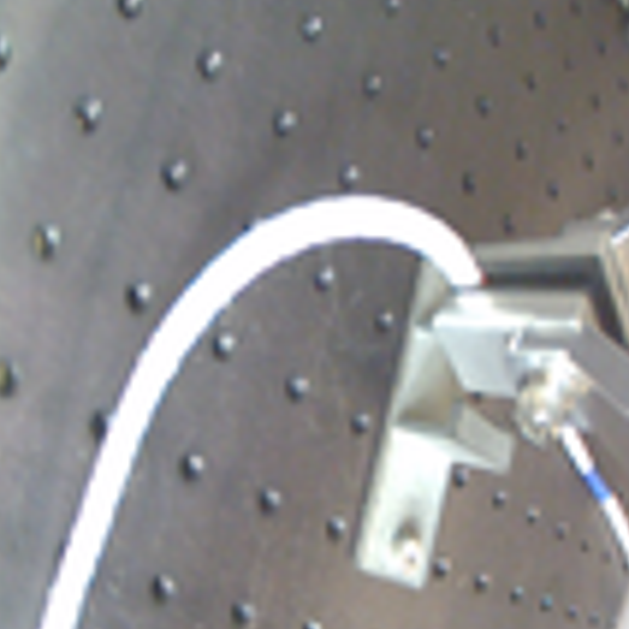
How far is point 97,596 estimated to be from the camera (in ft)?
0.451

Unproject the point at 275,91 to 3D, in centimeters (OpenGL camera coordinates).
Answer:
(-1.1, 4.5, -16.7)

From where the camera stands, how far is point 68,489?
134mm

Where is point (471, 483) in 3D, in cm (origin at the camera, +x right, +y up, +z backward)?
(5.5, -4.4, -21.3)

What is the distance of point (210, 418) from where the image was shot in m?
0.155

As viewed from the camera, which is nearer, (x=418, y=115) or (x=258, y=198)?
(x=258, y=198)

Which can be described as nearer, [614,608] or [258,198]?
[258,198]

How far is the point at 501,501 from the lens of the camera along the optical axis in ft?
0.742

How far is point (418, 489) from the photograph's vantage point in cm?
19.3

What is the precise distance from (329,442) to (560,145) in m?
0.145

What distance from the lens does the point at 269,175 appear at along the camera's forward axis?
0.166 metres

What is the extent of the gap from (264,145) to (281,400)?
5.1 centimetres

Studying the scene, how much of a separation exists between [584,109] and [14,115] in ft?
0.763

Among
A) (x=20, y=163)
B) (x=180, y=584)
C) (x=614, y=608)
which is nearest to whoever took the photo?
(x=20, y=163)

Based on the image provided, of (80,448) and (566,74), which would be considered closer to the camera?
(80,448)

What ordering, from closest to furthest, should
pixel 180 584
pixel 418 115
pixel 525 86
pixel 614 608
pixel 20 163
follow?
pixel 20 163, pixel 180 584, pixel 418 115, pixel 525 86, pixel 614 608

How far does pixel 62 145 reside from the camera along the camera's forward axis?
0.133m

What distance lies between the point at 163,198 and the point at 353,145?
0.061 metres

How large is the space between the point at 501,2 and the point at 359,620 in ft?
0.576

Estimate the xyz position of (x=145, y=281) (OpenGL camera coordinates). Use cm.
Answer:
(-4.0, 0.6, -14.6)

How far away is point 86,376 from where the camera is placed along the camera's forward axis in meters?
0.137

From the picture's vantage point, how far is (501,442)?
0.181 m

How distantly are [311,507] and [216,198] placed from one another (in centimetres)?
6.9
